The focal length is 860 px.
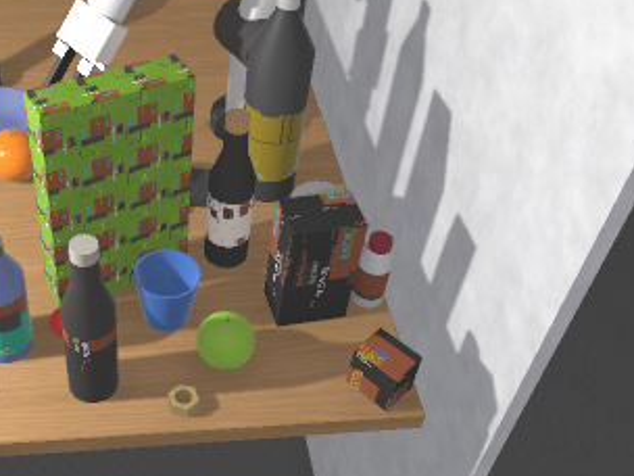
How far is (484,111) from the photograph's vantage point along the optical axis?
42.60 inches

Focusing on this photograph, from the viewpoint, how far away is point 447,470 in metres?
1.233

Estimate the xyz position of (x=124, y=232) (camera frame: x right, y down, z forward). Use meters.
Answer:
(-0.238, -0.007, 1.048)

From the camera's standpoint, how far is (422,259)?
1299 millimetres

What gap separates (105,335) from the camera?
910 mm

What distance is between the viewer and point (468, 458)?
1.163 m

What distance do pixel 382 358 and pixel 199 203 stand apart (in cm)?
38.8

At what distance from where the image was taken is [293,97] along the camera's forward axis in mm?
1161

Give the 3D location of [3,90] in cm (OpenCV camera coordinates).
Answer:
(-50.4, -23.9, 134.4)

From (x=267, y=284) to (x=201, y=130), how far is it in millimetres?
372

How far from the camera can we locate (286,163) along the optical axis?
1242 mm

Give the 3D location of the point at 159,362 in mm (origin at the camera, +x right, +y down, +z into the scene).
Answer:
(-193, 152, 1039)

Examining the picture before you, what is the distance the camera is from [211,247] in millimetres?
1154

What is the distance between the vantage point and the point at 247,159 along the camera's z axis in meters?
1.072

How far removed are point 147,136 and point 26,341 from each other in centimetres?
28.8
